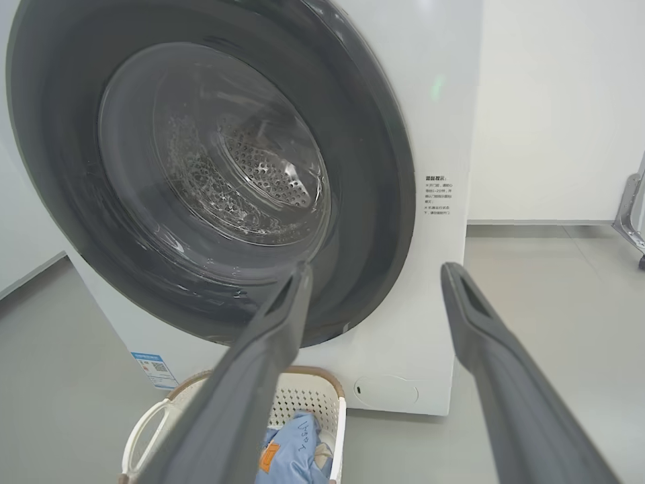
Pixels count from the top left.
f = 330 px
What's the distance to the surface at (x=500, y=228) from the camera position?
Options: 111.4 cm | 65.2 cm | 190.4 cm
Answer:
111.4 cm
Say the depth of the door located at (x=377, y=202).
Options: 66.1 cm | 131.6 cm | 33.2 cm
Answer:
33.2 cm
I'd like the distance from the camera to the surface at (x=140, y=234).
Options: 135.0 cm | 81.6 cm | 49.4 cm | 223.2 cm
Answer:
49.4 cm
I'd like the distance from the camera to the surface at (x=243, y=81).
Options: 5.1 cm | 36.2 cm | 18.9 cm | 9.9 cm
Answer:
36.2 cm
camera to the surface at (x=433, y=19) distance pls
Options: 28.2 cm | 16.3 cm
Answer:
28.2 cm
